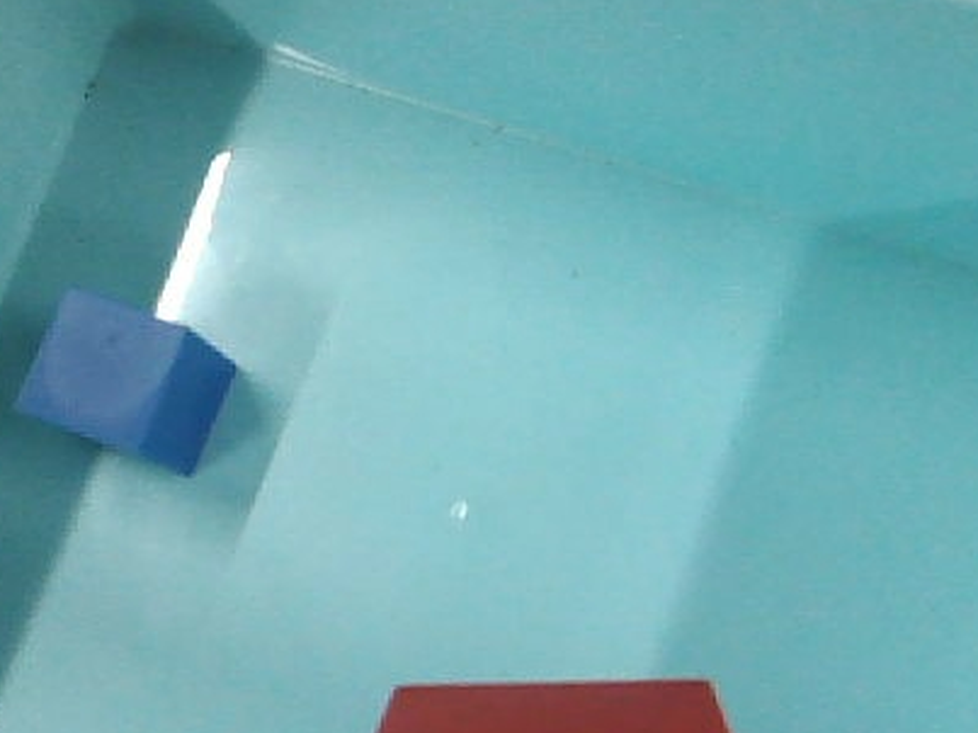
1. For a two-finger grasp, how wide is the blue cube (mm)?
48 millimetres.
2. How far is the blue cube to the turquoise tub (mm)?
204 millimetres.
